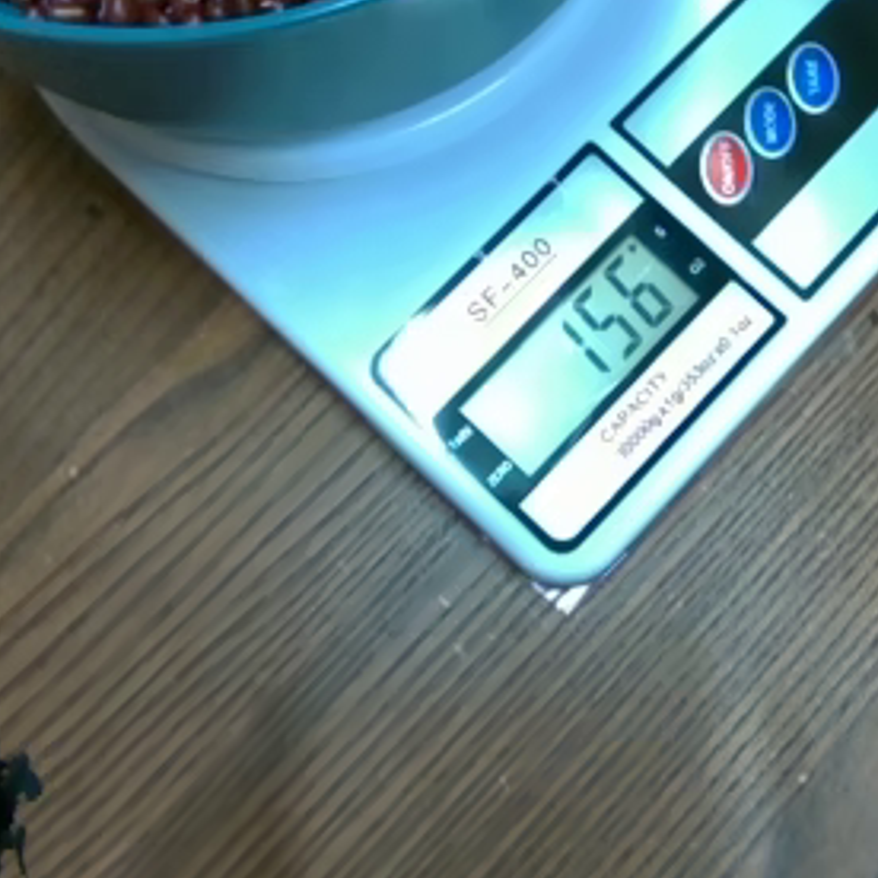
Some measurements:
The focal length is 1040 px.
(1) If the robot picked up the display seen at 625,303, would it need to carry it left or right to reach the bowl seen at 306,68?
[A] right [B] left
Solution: [B]
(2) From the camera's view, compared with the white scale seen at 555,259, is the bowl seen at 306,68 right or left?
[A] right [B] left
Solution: [B]
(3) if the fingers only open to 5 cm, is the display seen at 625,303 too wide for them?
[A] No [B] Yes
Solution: [A]
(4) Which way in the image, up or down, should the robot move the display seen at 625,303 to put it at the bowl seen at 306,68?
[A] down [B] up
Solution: [B]
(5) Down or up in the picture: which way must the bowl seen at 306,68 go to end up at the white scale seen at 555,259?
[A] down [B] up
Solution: [A]
